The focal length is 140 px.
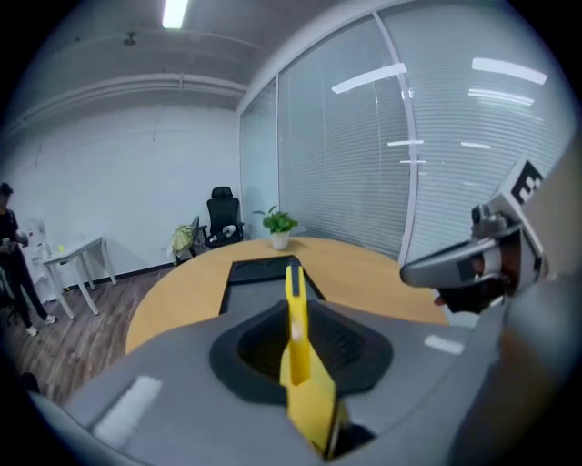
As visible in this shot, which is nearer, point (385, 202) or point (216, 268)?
point (216, 268)

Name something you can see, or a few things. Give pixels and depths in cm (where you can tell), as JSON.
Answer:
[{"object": "box", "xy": [263, 270], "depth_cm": 36.1}, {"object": "yellow utility knife", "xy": [297, 342]}]

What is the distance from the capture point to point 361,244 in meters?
0.784

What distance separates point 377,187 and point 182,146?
2.588 m

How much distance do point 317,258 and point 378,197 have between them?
0.466 metres

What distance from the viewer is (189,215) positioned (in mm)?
1884

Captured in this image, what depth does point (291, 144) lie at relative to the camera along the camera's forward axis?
1.067 m

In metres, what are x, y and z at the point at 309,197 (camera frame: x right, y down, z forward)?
(0.127, -0.275, 1.039)

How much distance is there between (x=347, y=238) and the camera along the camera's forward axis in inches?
33.55

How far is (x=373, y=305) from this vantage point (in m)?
0.313

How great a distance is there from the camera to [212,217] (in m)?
1.985

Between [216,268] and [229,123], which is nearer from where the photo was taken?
[216,268]

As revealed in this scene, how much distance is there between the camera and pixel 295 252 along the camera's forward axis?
2.241 ft

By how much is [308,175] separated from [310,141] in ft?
0.846

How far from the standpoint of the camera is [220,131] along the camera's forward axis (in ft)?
6.049

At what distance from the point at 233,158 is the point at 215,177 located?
1.472ft

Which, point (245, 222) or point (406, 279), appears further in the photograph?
point (245, 222)

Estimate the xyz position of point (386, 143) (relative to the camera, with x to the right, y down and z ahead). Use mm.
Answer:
(475, -457, 551)
